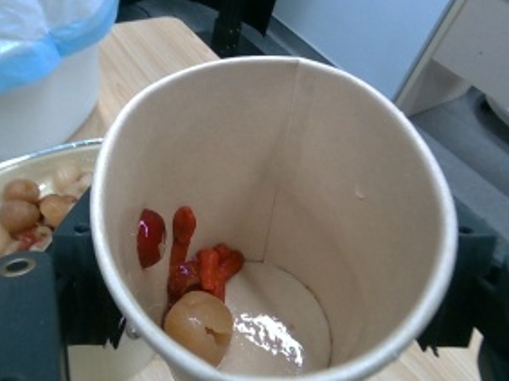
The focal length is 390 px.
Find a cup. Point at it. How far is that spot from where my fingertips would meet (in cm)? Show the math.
Where the fingertips would meet: pixel (248, 188), depth ≈ 11.2 cm
Cup: pixel (270, 220), depth ≈ 15.1 cm
Forward = object depth − fingertip depth = 15.1 − 11.2 = 3.9 cm
Right of the fingertips ≈ 1.1 cm
Down from the fingertips ≈ 1.5 cm
Distance = √(forward² + right² + down²) = √(3.9² + 1.1² + 1.5²) = 4.3 cm
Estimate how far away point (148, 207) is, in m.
0.104
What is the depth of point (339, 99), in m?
0.097
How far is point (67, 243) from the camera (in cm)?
7.3
